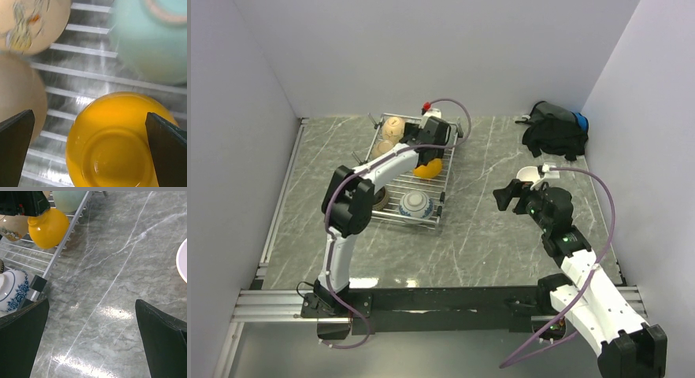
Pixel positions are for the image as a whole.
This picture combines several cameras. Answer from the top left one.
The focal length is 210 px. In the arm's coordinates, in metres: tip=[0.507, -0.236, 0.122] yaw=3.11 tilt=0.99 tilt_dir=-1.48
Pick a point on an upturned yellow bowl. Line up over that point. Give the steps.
Upturned yellow bowl: at (114, 156)
Where the gripper would land: (89, 116)
Error right in the picture ≈ 0.019 m
Error up in the picture ≈ -0.026 m
Picture right, in the arm's axes = (cos(yaw), sin(yaw)) = (cos(3.11), sin(3.11)) = (-1.000, 0.032)
Picture up, in the arm's axes = (-sin(yaw), cos(yaw)) = (-0.032, -1.000)
Move = error right * picture right + error up * picture up = 0.019 * (-1.000, 0.032) + (-0.026) * (-0.032, -1.000) = (-0.018, 0.027) m
New position = tip + move = (0.507, -0.236) + (-0.018, 0.027) = (0.489, -0.209) m
Distance to move = sqrt((-0.018)^2 + 0.027^2) = 0.032 m
Lined up before the move (within 0.02 m)? 0.032 >= 0.02, so no
